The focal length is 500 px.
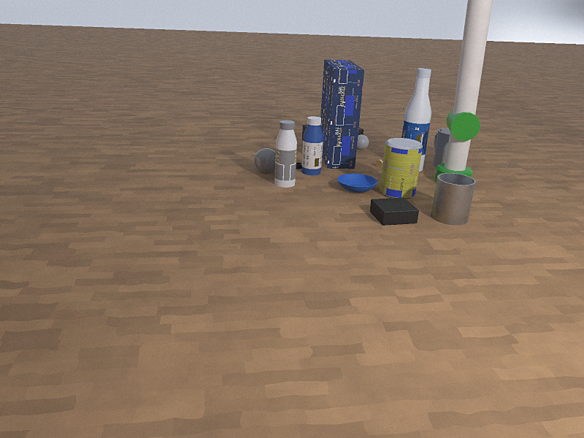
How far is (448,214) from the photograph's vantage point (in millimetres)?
906

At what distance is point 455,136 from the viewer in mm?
1055

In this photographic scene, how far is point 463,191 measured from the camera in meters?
0.886

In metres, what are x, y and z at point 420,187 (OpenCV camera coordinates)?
(0.277, -0.067, 1.086)

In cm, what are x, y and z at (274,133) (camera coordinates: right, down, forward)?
(-5.0, -25.0, 146.3)

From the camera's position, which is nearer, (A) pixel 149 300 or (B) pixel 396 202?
(A) pixel 149 300

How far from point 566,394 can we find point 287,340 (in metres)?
0.301

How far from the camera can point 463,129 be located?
1047 mm

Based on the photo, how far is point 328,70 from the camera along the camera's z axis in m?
1.173

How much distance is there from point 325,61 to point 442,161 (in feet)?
1.231

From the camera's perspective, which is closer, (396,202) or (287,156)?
(396,202)

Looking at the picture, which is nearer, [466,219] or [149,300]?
[149,300]

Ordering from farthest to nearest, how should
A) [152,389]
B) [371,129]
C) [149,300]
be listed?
[371,129]
[149,300]
[152,389]

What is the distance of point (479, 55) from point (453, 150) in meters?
0.196

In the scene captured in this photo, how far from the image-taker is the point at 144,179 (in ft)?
3.487

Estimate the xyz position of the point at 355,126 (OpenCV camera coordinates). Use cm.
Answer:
(14.4, -21.1, 114.6)

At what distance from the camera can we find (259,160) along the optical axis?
1.096m

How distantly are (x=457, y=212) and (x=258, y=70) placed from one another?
1.972 m

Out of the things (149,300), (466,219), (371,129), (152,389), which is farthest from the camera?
(371,129)

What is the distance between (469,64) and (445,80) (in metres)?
1.706

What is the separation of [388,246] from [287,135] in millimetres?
332

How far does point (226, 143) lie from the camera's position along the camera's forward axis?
1.342 metres

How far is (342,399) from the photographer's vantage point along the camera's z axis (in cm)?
50.4
